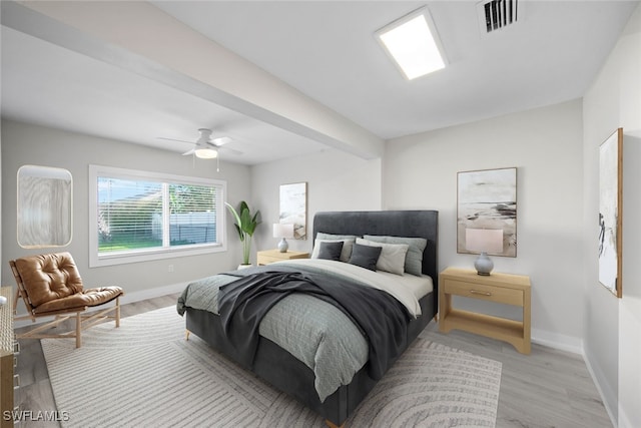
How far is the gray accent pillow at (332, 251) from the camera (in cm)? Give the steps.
Edge pixels: (318, 250), (342, 250)
True span: about 32.2 cm
Apparent span = 342 - 318 = 24 px
Focal length: about 260 px
Distance = focal length * true span / apparent span = 260 * 32.2 / 24 = 348.8 cm
